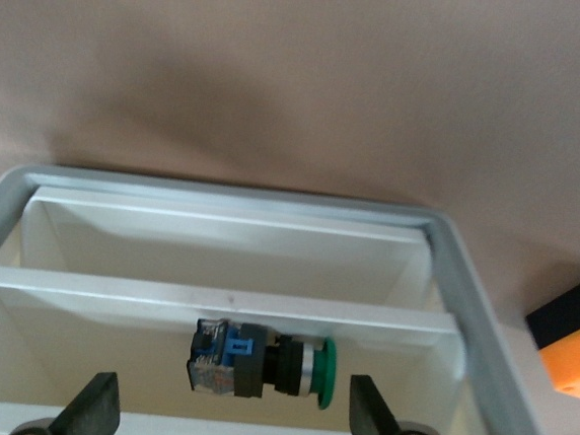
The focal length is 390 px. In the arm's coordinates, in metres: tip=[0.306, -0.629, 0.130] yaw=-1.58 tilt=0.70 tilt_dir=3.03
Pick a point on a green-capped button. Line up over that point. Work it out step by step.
Green-capped button: at (261, 366)
Going straight down, the gripper lands at: (246, 299)
Offset right in the picture ≈ 0.009 m
Offset up in the picture ≈ -0.028 m
Picture right, in the arm's axes = (cos(yaw), sin(yaw)) = (cos(-1.58), sin(-1.58)) = (-0.009, -1.000)
Picture up, in the arm's axes = (-sin(yaw), cos(yaw)) = (1.000, -0.009)
Move = offset right × picture right + offset up × picture up = 0.009 × (-0.009, -1.000) + (-0.028) × (1.000, -0.009) = (-0.028, -0.009) m
New position = tip + move = (0.306, -0.629) + (-0.028, -0.009) = (0.278, -0.638) m
Distance to move = √((-0.028)² + (-0.009)²) = 0.029 m
Lined up to begin with (within 0.02 m)? 0.029 ≥ 0.02, so no
